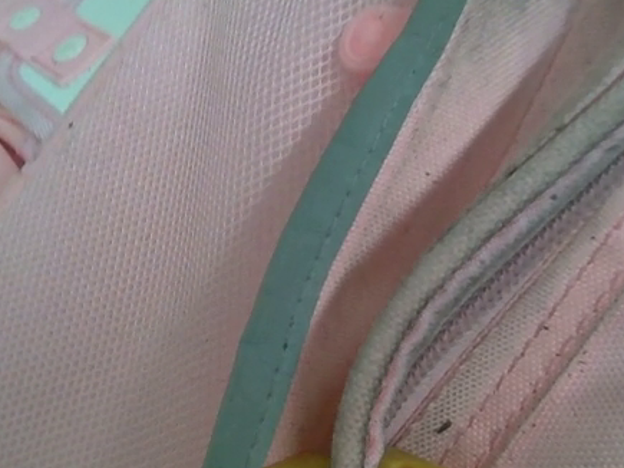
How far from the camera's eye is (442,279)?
0.275ft

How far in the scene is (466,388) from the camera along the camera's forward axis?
0.10 meters

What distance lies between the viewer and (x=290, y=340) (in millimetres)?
98

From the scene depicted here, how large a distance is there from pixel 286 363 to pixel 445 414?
30mm

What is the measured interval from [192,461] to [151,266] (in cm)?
4.4

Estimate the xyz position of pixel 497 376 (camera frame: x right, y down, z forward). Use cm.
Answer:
(3.3, 2.6, 9.7)

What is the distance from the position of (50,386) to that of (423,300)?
89mm

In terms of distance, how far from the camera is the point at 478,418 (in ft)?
0.32

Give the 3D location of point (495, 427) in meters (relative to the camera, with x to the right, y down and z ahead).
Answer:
(0.033, 0.034, 0.096)

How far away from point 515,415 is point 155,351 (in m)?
0.08

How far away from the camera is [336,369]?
0.326ft

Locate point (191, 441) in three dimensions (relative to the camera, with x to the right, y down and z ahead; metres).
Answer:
(-0.026, 0.044, 0.117)

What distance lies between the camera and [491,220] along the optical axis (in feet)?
0.28

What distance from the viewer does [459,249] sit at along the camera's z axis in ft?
0.28

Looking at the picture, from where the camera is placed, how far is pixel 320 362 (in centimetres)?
9.9

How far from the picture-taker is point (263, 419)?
9.7cm
